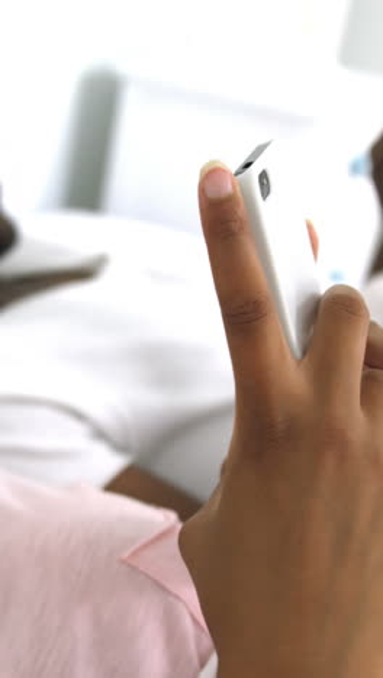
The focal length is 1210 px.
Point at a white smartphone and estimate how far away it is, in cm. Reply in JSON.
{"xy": [282, 238], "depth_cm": 43.6}
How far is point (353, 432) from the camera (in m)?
0.418
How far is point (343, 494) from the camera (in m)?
0.413
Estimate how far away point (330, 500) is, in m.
0.410
